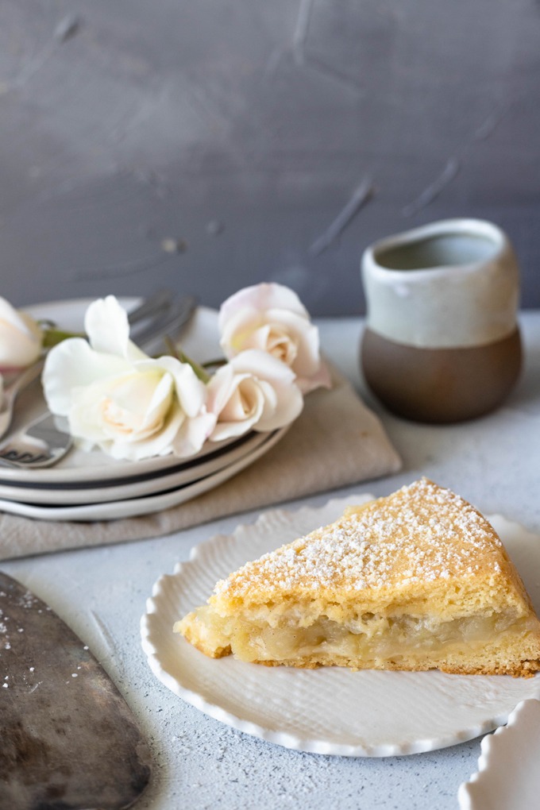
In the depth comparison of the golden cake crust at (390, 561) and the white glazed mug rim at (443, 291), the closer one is the golden cake crust.
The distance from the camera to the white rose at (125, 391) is 0.513 meters.
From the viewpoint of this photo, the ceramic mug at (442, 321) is 0.565 meters away.
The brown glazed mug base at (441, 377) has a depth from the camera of 0.576 meters.
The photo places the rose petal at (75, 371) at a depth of 0.536 meters.
